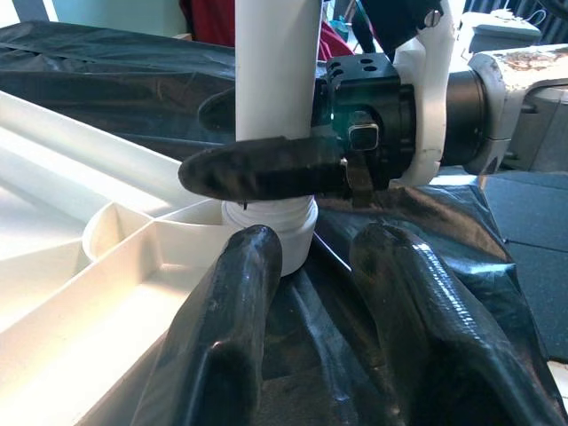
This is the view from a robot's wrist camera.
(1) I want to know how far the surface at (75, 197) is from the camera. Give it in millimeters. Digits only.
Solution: 206
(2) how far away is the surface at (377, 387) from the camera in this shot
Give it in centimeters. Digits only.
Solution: 15.2
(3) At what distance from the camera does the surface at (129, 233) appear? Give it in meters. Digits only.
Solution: 0.188
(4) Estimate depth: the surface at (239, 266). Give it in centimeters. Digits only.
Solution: 7.3
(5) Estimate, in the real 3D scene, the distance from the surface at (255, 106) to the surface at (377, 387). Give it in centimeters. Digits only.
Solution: 13.3
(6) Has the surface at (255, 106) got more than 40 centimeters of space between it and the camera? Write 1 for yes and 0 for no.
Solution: 0
